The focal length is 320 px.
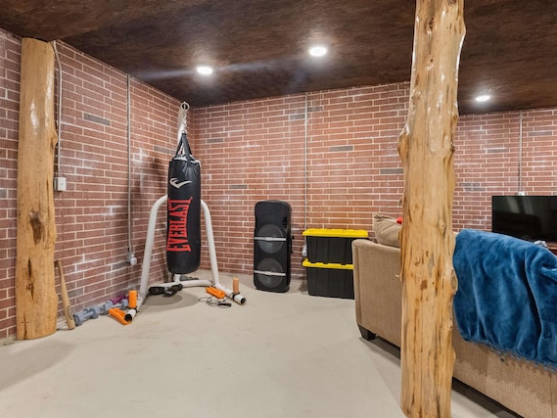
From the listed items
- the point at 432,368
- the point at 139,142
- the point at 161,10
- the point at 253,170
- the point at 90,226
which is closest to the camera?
the point at 432,368

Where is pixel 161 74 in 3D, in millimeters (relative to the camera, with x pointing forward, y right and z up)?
(3500, -1297, 1481)

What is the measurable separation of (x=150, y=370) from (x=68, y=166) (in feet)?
6.46

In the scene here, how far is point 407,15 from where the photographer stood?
2332 millimetres

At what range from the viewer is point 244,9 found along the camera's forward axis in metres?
2.26

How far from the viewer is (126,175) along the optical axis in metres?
3.49

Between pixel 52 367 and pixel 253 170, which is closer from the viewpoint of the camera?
pixel 52 367

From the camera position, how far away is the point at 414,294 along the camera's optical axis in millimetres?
1506

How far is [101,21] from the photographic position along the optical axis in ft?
7.31

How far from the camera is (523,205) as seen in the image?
161 inches

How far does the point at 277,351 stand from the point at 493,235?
1527 millimetres

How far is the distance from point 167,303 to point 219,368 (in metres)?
1.47

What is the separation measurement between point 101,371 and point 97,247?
151 cm

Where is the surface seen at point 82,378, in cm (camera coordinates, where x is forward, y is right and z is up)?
(187, -116, -100)

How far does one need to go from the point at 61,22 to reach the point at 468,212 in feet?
18.0

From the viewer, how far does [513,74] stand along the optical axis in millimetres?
3498

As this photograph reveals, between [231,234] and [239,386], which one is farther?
[231,234]

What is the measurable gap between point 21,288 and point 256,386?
1.95m

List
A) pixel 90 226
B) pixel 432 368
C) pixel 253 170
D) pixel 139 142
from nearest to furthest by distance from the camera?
pixel 432 368 → pixel 90 226 → pixel 139 142 → pixel 253 170

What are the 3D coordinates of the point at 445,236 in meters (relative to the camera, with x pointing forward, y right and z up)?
(1.45, 0.76, -0.13)

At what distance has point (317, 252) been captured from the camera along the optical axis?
360 centimetres

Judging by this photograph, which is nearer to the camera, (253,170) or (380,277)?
(380,277)

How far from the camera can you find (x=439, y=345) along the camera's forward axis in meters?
1.46
